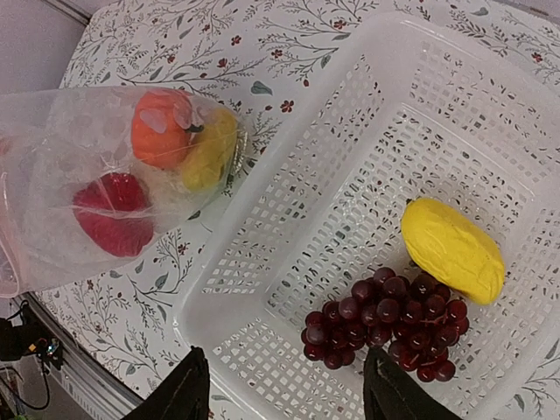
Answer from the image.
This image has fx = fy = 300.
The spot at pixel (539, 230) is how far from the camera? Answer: 221 millimetres
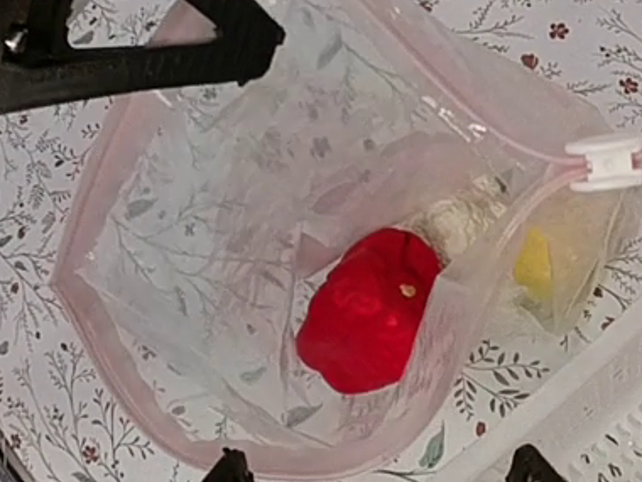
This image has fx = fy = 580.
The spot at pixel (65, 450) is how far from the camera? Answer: 435 millimetres
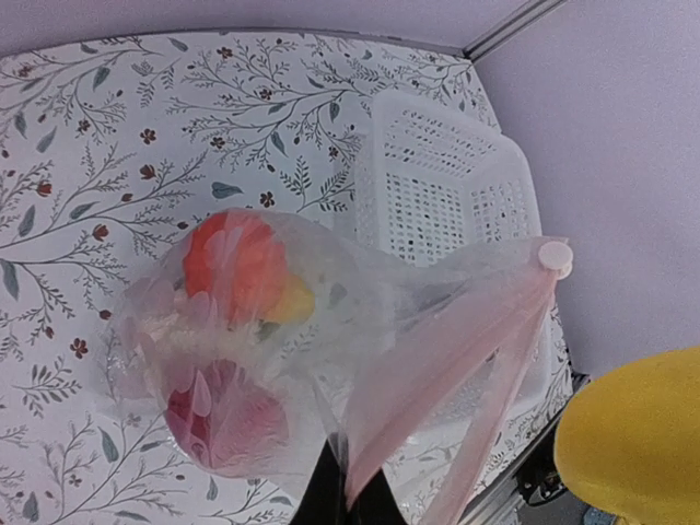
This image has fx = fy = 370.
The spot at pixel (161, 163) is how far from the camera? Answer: 328 millimetres
